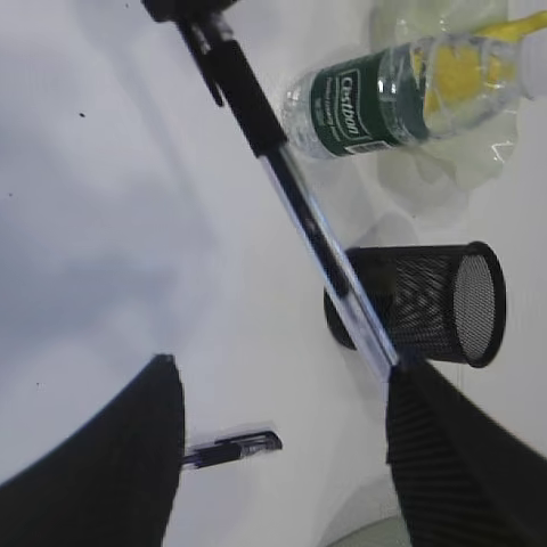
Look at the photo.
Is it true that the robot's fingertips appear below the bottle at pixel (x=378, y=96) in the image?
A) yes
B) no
A) yes
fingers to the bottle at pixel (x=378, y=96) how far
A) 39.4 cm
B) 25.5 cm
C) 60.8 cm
B) 25.5 cm
